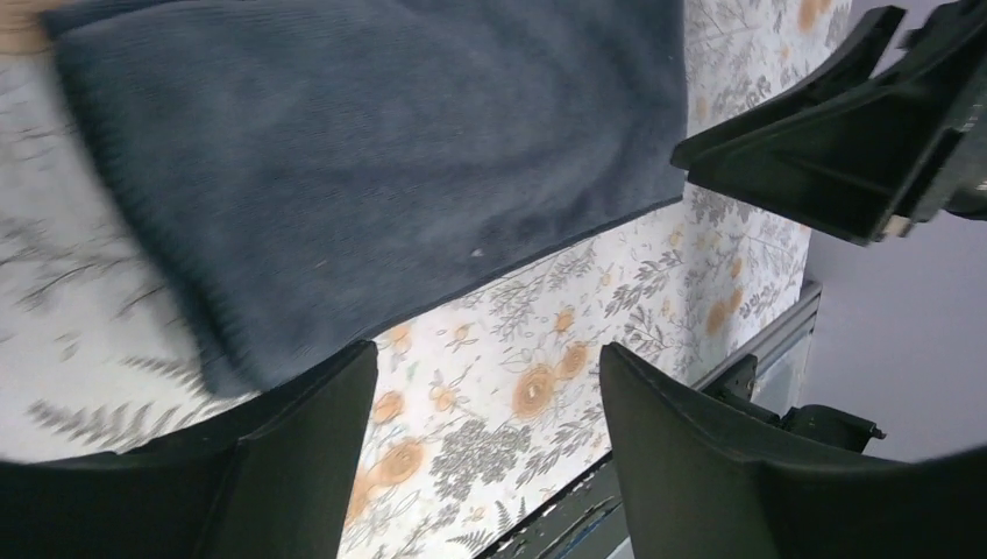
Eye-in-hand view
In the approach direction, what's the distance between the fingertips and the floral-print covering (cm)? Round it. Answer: 6 cm along the approach axis.
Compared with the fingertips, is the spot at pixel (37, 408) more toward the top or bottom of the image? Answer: The spot at pixel (37, 408) is nearer the bottom of the image than the fingertips.
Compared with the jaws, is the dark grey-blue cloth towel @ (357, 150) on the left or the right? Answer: Left, as far as I can tell.
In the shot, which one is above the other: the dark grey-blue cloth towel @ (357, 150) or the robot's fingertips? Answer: The dark grey-blue cloth towel @ (357, 150) appears above the robot's fingertips in the shot.
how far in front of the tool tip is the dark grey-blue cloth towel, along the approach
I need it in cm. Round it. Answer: 10 cm ahead.
